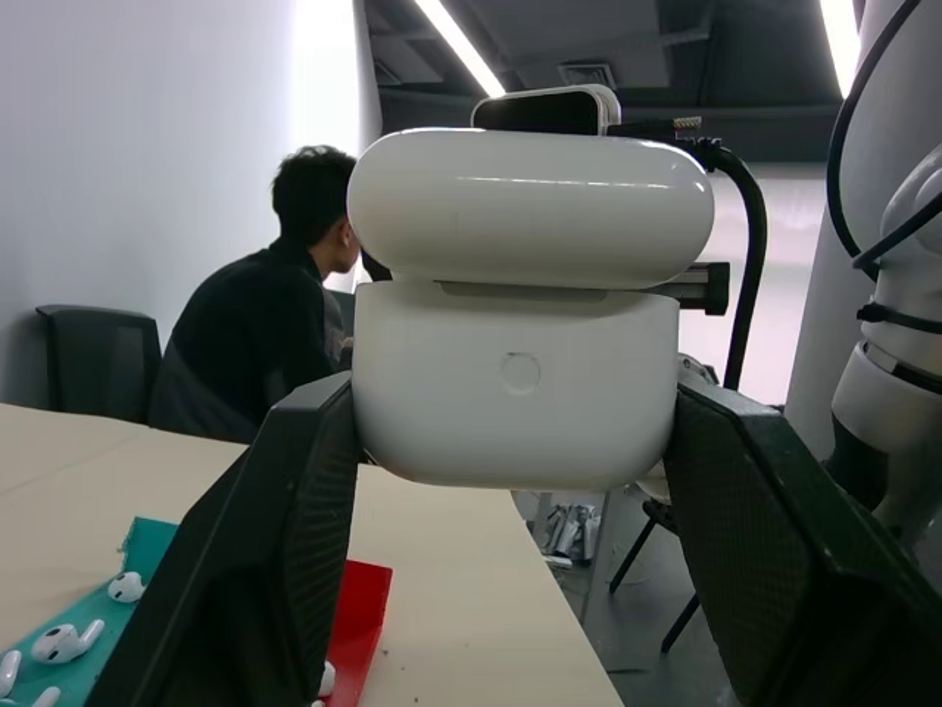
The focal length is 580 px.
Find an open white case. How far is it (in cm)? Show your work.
Location: (518, 382)
Edges: (518, 486), (534, 134)
Size in the image = √((534 − 518)² + (486 − 134)²) = 352 px
Real size ≈ 5.1 cm
Distance from the camera = focal length × real size ÷ size in the image = 580 × 5.1 ÷ 352 = 8.4 cm
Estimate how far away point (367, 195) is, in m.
0.078
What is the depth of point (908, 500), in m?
0.303
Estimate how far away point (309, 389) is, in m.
0.090
